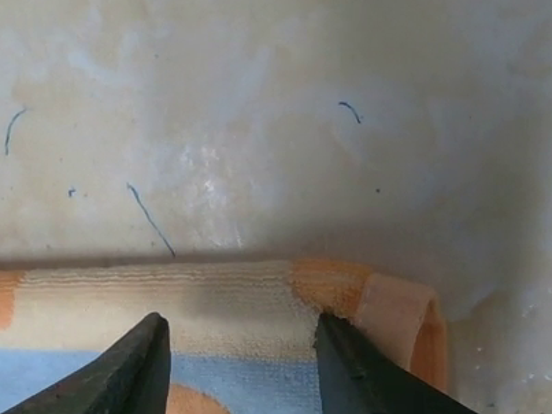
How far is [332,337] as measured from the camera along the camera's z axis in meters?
0.125

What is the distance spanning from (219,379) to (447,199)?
0.263 ft

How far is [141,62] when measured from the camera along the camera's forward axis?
0.157 m

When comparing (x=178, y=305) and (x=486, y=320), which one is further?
(x=178, y=305)

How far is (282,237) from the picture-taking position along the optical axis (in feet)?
0.498

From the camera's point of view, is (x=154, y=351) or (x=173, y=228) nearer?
(x=154, y=351)

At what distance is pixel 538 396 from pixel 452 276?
3.4 cm

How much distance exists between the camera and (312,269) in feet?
0.470

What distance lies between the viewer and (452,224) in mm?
133

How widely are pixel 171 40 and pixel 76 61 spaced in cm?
3.3

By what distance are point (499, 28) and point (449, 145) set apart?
2.5cm

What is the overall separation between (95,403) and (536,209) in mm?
95

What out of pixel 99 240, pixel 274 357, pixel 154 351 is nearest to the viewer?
pixel 154 351

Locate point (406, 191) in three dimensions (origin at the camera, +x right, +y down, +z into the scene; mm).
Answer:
(29, -3, 136)

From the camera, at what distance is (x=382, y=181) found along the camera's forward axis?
13.7cm

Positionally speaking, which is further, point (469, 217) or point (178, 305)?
point (178, 305)

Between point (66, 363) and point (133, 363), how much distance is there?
10.1 cm

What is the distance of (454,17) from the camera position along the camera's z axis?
12.3cm

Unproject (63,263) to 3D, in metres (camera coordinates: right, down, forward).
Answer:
(-0.068, 0.018, 0.188)

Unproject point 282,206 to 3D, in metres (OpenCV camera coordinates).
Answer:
(0.002, 0.000, 0.150)

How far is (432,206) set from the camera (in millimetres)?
134

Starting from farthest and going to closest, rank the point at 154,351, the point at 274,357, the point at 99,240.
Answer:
the point at 99,240, the point at 274,357, the point at 154,351

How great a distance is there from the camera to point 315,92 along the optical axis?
139 millimetres
